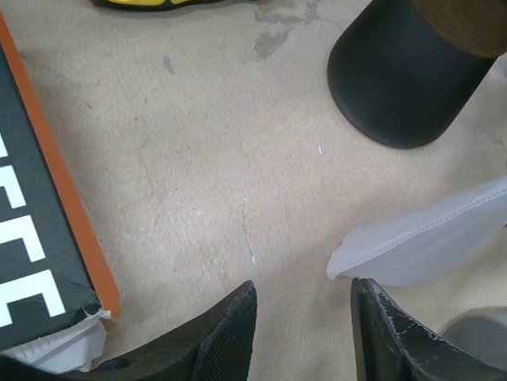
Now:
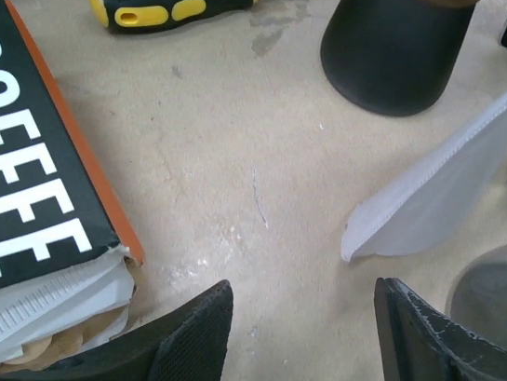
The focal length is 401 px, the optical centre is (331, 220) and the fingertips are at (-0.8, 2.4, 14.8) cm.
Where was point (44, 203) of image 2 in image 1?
[7, 247]
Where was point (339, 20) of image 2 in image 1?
[355, 38]
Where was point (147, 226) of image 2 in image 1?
[120, 251]
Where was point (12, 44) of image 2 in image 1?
out of view
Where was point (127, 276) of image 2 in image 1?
[101, 330]
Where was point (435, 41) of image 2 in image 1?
[454, 84]
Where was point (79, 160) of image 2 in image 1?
[54, 189]
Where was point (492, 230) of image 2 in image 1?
[475, 281]
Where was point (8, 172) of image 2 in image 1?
out of view
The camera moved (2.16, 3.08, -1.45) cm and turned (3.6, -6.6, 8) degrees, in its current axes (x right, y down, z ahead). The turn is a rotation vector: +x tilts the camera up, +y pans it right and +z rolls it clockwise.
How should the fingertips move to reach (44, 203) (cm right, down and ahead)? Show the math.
Match in image 1: (7, 247)
Lens distortion: small
With the camera's turn undone = (7, 247) rotated by (-3.6, 6.6, -8) degrees = (82, 308)
Disparity in y = 308 − 203 = 105 px
Pixels from centre = 308 − 220 = 88 px
Depth = (focal length × move down − pixels from centre × move ahead) ÷ disparity = (401 × 3.08 − 88 × (-1.45)) ÷ 105 = (1235.08 − (-127.6)) ÷ 105 = 1362.68 ÷ 105 = 13.0 cm
Right of the camera ≈ -9.5 cm
Down from the camera ≈ -0.6 cm
Offset = (right, down, depth) − fingertips = (-9.5, -0.6, 13.0) − (-0.8, 2.4, 14.8) = (-8.7, -3.0, -1.8) cm
Between the fingers? no
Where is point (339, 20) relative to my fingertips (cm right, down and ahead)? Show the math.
Match in image 1: (355, 38)
Lens distortion: small
With the camera's turn undone = (355, 38) rotated by (-3.6, 6.6, -8) degrees = (377, 61)
Disparity in y = 61 − 20 = 41 px
Pixels from centre = 61 − 220 = -159 px
Depth = (focal length × move down − pixels from centre × move ahead) ÷ disparity = (401 × 3.08 − (-159) × (-1.45)) ÷ 41 = (1235.08 − 230.55) ÷ 41 = 1004.53 ÷ 41 = 24.5 cm
Right of the camera ≈ 0.4 cm
Down from the camera ≈ -12.3 cm
Offset = (right, down, depth) − fingertips = (0.4, -12.3, 24.5) − (-0.8, 2.4, 14.8) = (1.2, -14.7, 9.7) cm
Between the fingers? no
